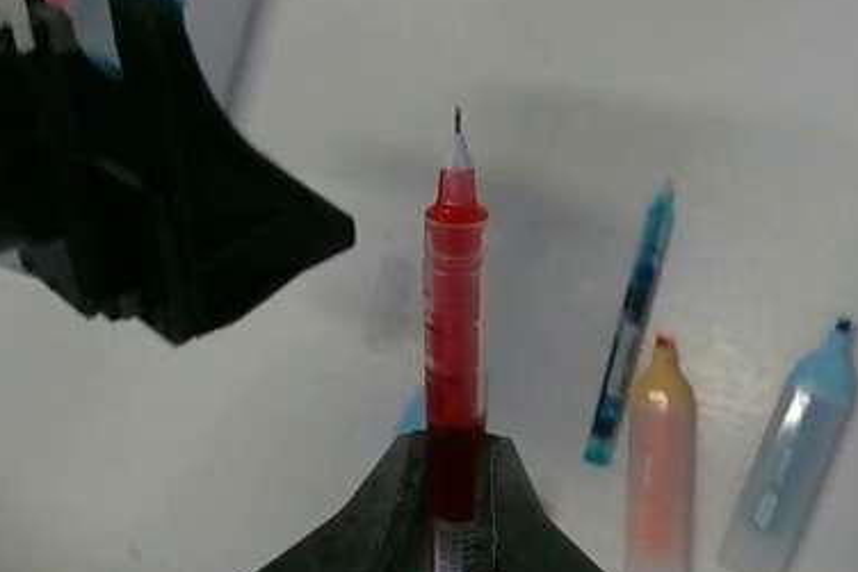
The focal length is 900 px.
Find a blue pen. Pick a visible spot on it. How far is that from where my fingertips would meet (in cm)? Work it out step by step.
Where the fingertips would meet: at (454, 457), depth ≈ 14.9 cm
Blue pen: at (660, 213), depth ≈ 37.1 cm
Ahead = object depth - fingertip depth = 37.1 - 14.9 = 22.2 cm
Right of the fingertips ≈ 7.6 cm
Down from the fingertips ≈ -7.2 cm
Straight-line distance = √(ahead² + right² + down²) = √(22.2² + 7.6² + (-7.2)²) = 24.5 cm
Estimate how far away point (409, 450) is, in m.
0.13
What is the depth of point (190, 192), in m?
0.26
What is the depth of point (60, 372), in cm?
52.5
